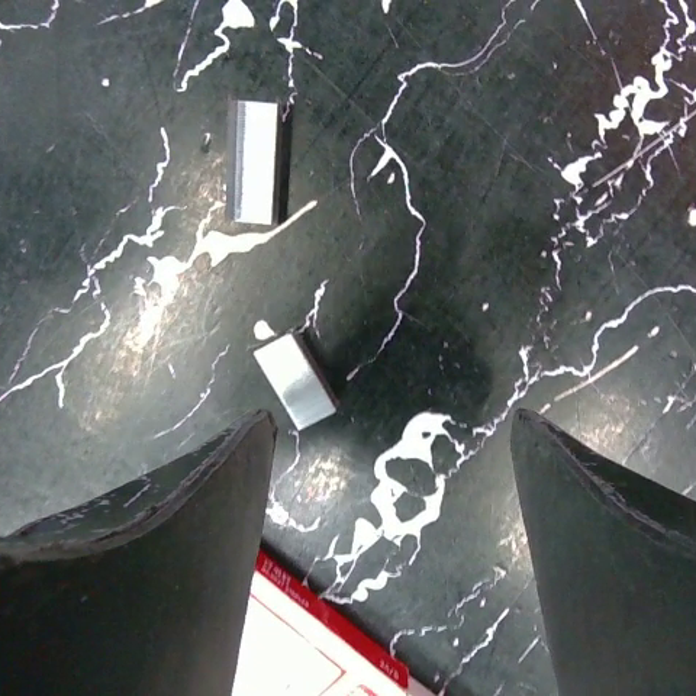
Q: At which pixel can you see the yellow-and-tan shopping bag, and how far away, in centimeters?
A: not in view
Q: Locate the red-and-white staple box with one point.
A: <302, 638>
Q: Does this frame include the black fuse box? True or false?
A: false
